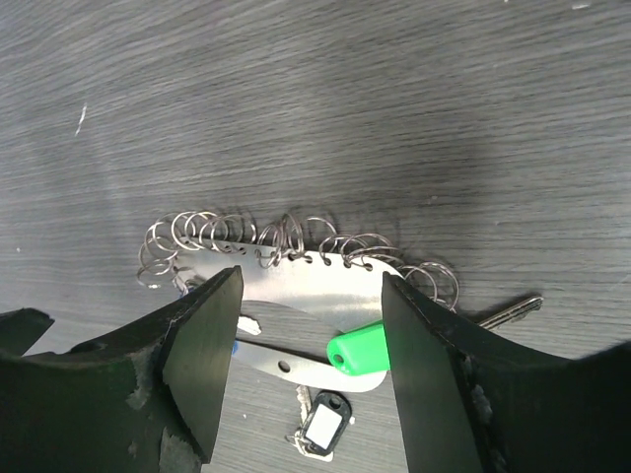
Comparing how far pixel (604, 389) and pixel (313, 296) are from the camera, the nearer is pixel (604, 389).
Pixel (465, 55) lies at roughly 13.4 cm from the camera.
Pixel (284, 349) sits 21.7 cm from the camera.
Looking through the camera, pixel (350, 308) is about 18.6 cm away.
